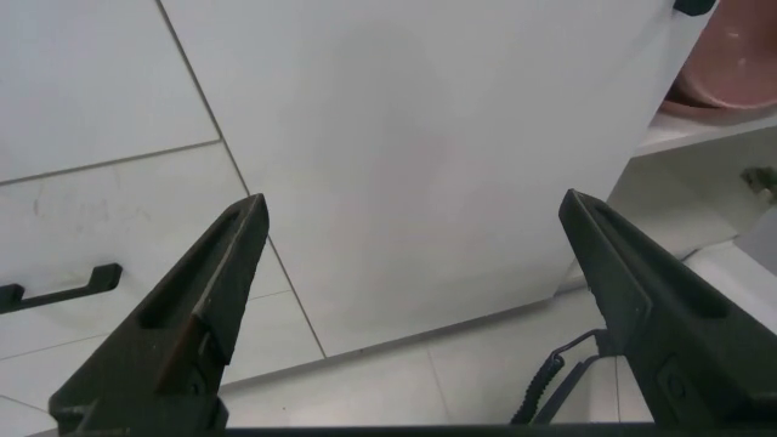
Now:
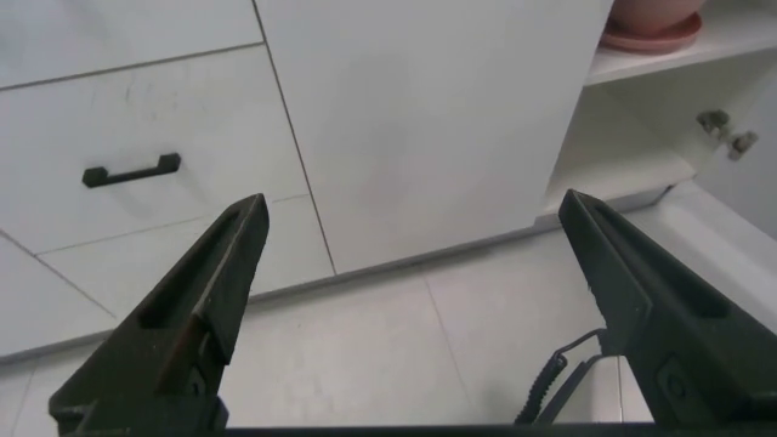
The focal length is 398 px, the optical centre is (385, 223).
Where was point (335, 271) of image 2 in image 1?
[324, 354]
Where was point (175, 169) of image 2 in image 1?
[113, 286]
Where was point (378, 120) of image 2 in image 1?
[376, 215]
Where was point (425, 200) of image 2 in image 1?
[431, 285]
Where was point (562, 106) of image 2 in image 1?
[602, 184]
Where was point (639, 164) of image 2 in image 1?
[671, 220]
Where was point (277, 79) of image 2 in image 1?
[243, 179]
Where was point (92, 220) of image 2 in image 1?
[16, 333]
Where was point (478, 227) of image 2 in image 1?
[491, 302]
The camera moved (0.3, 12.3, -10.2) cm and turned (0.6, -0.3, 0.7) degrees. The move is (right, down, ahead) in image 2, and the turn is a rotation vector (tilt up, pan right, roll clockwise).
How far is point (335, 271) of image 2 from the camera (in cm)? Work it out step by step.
Match in image 1: (324, 354)
Lens distortion: small
Without the rotation = (324, 354) rotated by (-0.6, 0.3, -0.7) degrees = (328, 359)
Parallax in y = 359 - 271 = 88 px
Pixels from centre = 359 - 223 = 136 px
Depth = (focal length * move down - pixels from centre * move ahead) / parallax = (398 * 12.3 - 136 * (-10.2)) / 88 = (4895.4 - (-1387.2)) / 88 = 6282.6 / 88 = 71.4 cm
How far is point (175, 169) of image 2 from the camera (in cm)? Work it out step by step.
Match in image 1: (113, 286)
Lens distortion: small
Without the rotation = (113, 286) rotated by (-0.6, 0.3, -0.7) degrees = (116, 293)
Parallax in y = 293 - 169 = 124 px
Pixels from centre = 293 - 223 = 70 px
Depth = (focal length * move down - pixels from centre * move ahead) / parallax = (398 * 12.3 - 70 * (-10.2)) / 124 = (4895.4 - (-714)) / 124 = 5609.4 / 124 = 45.2 cm
